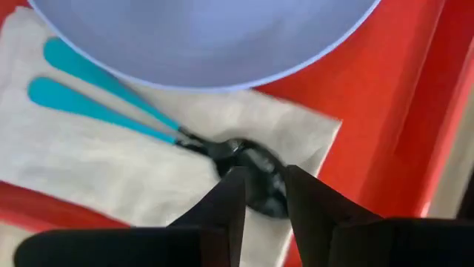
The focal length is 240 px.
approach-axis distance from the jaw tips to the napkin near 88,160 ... 6 cm
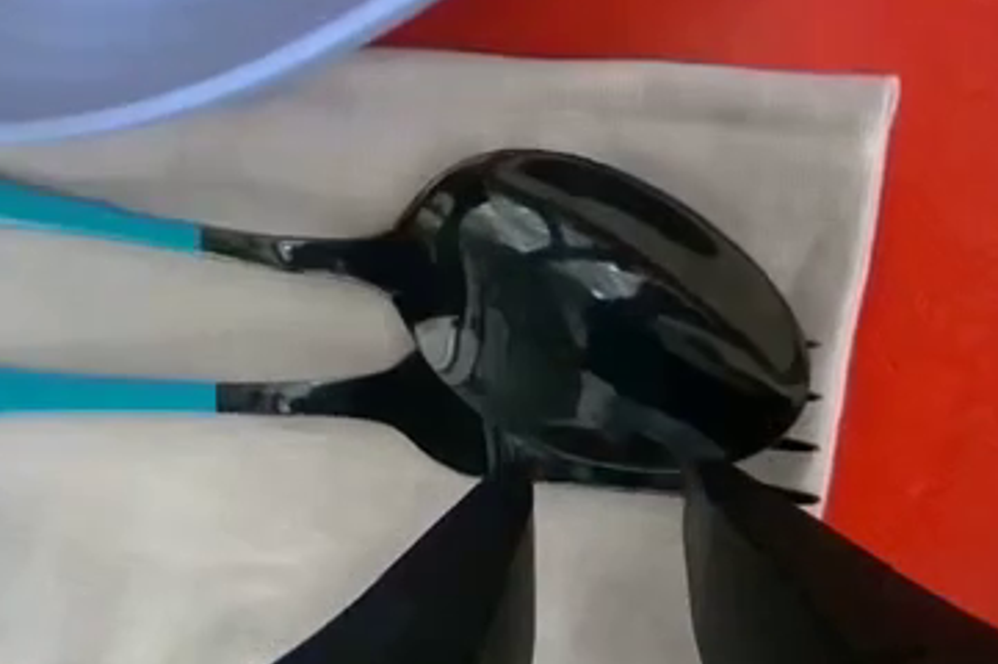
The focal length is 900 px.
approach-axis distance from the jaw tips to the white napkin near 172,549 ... 3 cm
